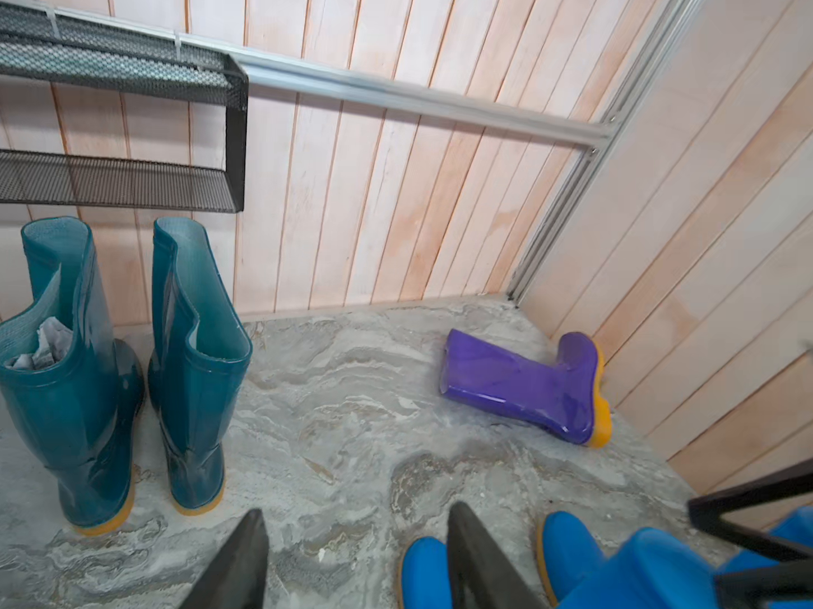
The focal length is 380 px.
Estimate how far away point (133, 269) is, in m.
0.546
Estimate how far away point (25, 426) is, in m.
0.238
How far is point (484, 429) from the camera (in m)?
0.602
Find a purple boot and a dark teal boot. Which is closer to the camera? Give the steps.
Purple boot: at (496, 380), depth: about 62.9 cm
Dark teal boot: at (200, 357), depth: about 24.4 cm
Depths: 24.4 < 62.9
Closer to the camera: dark teal boot
